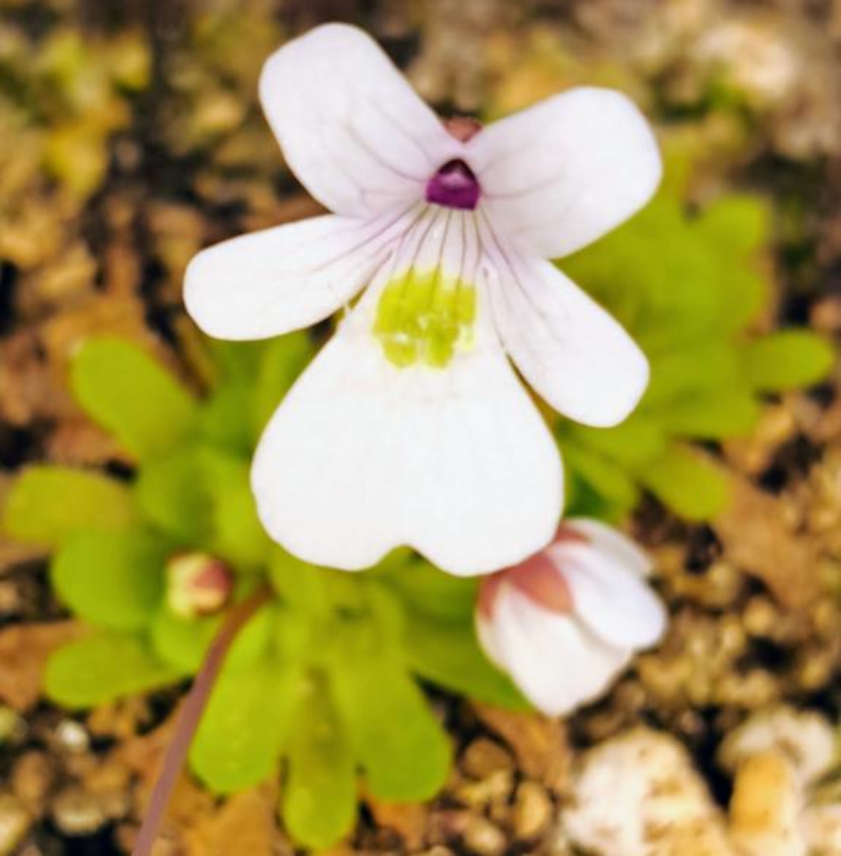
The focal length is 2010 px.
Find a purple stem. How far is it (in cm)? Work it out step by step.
Position in the image: (193, 717)
Endpoints: (132, 855), (263, 586)
Span in pixels = sqrt((263 - 132)^2 + (855 - 586)^2) = 299 px
True span ≈ 1.3 cm
Depth = focal length * true span / span in pixels = 2010 * 1.3 / 299 = 8.7 cm
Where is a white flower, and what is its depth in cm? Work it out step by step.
Position in the image: (427, 308)
Endpoints: (387, 59), (413, 545)
Span in pixels = sqrt((413 - 387)^2 + (545 - 59)^2) = 487 px
True span ≈ 2.0 cm
Depth = focal length * true span / span in pixels = 2010 * 2.0 / 487 = 8.3 cm
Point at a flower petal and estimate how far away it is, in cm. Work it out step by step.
Position in the image: (408, 460)
Endpoints: (262, 446), (559, 472)
Span in pixels = sqrt((559 - 262)^2 + (472 - 446)^2) = 298 px
True span ≈ 1.3 cm
Depth = focal length * true span / span in pixels = 2010 * 1.3 / 298 = 8.8 cm
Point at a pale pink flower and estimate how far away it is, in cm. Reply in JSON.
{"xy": [570, 615], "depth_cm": 9.3}
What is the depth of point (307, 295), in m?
0.082
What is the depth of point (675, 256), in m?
0.109
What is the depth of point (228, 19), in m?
0.128
